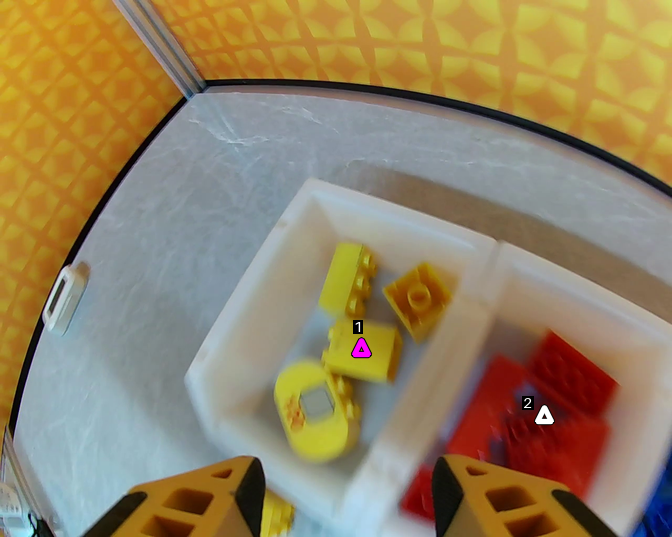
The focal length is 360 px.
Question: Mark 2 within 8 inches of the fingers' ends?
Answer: Yes.

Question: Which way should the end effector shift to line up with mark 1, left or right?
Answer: Right.

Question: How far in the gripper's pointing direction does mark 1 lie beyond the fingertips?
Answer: 4.4 inches.

